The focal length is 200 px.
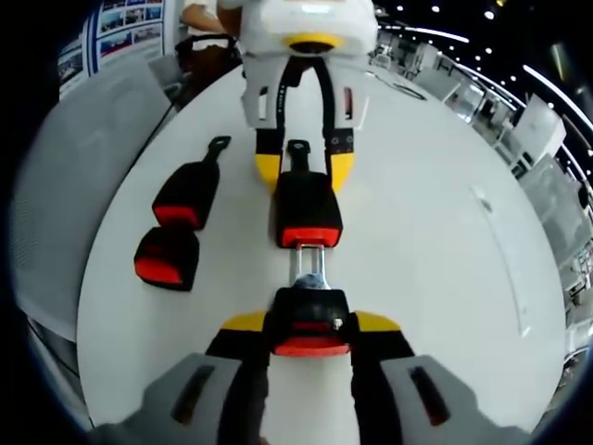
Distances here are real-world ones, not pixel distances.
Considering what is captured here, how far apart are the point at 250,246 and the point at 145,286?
0.105 meters

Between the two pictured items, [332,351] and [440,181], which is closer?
[332,351]

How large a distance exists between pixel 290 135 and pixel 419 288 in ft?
0.820

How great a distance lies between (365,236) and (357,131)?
0.690 ft

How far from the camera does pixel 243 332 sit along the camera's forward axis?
0.083 metres

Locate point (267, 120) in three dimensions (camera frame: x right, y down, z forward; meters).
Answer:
(-0.028, -0.085, 0.137)

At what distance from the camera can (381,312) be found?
139 millimetres

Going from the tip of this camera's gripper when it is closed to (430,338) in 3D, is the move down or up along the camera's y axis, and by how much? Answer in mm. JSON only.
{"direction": "down", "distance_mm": 36}

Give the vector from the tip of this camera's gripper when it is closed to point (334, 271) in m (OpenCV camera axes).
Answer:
(0.021, -0.027, 0.030)

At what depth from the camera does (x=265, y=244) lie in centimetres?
16.2

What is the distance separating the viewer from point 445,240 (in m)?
0.188

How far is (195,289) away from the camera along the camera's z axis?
0.132 meters

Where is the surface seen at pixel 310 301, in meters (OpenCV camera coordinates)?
(0.005, 0.046, 0.116)

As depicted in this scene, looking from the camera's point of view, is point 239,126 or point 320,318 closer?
point 320,318

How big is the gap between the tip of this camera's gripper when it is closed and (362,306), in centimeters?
4.5

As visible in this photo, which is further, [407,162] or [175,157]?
[407,162]

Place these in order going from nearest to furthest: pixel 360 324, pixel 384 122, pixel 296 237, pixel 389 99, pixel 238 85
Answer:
pixel 360 324, pixel 296 237, pixel 384 122, pixel 238 85, pixel 389 99

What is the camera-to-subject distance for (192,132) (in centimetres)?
25.2

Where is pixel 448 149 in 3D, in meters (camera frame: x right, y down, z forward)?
(0.344, -0.184, 0.342)

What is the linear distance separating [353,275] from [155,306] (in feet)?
0.552

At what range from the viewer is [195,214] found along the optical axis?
143mm

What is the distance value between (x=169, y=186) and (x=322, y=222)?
141 mm

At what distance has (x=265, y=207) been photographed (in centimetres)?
18.3

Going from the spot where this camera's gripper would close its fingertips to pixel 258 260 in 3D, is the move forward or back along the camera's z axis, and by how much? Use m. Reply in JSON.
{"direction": "forward", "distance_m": 0.027}

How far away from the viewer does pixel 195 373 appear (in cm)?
4.9

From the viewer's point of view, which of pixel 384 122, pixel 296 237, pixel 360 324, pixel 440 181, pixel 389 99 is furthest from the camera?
pixel 389 99

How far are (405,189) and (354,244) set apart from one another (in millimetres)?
119
